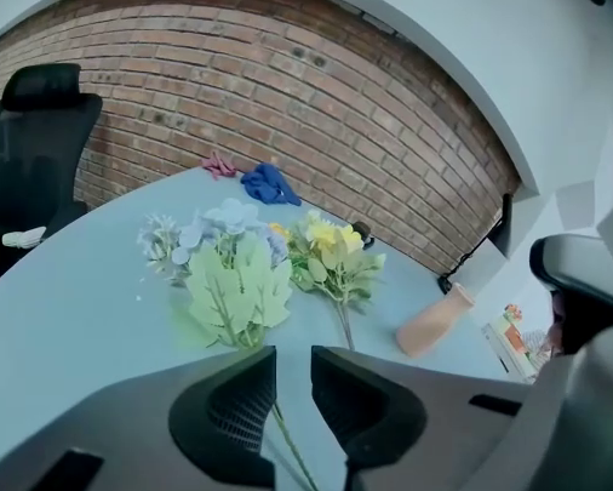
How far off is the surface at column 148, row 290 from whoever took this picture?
Around 0.139 meters.
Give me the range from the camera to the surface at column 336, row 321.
Around 0.234 meters.
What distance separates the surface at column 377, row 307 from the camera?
Around 0.318 meters.
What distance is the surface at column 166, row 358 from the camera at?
Around 0.105 meters.
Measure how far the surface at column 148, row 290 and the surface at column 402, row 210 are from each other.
Around 0.794 meters.
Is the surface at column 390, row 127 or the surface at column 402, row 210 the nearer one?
The surface at column 390, row 127.
